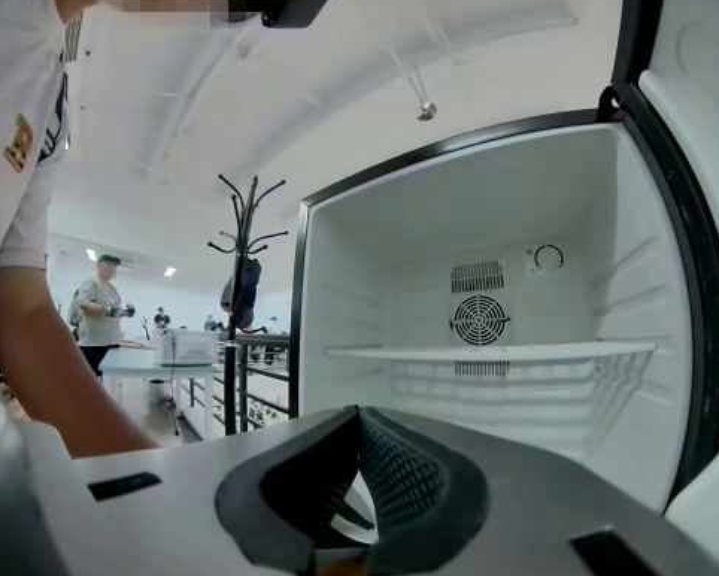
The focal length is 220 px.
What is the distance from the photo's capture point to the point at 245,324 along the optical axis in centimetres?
102.2

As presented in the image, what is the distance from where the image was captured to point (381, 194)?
0.967 ft

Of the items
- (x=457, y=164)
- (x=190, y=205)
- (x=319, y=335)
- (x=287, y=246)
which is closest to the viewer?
(x=457, y=164)

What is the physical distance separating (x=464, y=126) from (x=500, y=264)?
11.715ft

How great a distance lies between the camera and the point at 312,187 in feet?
13.86

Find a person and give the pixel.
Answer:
(100,314)

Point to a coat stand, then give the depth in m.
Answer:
(246, 254), 1.054 m

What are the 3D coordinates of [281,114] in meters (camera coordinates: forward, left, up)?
(2.663, 1.105, 2.487)

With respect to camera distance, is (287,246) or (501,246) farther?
(287,246)

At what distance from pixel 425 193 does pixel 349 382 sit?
32.1 centimetres

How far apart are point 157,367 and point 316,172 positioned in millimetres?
3796

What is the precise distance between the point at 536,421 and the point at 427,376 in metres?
0.20

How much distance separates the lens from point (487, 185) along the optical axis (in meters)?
0.25

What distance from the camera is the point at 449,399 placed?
0.35 meters

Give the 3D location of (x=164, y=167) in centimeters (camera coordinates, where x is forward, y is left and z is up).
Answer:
(305.8, 353.9, 222.0)

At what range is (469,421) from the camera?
325 millimetres

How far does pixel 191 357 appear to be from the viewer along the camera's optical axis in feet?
5.04

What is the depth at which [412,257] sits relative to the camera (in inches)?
17.81
